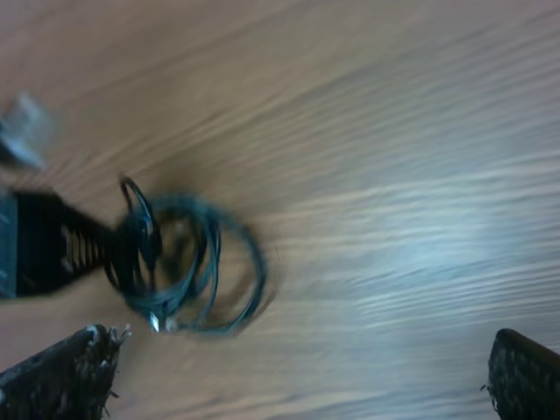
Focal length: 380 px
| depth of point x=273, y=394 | 32.7cm |
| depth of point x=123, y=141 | 47.0cm |
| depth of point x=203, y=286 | 37.9cm |
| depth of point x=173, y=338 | 38.4cm |
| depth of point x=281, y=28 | 40.0cm |
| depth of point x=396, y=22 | 34.4cm |
